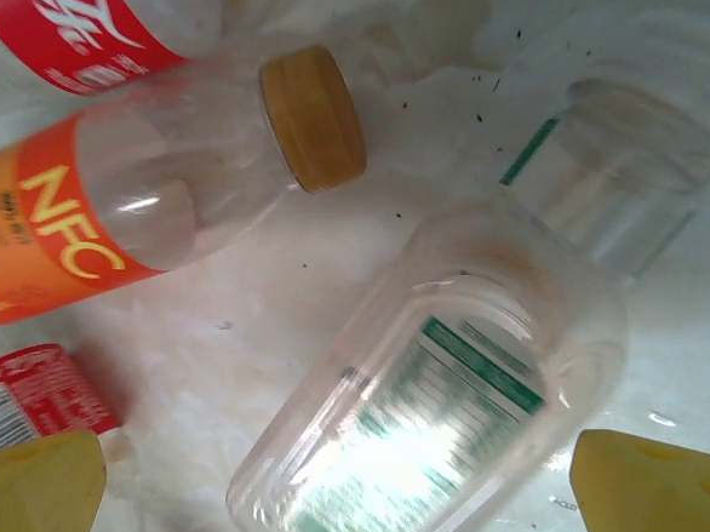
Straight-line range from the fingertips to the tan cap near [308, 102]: 87 millimetres.
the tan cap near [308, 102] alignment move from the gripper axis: Left by 7 millimetres, up by 59 millimetres.
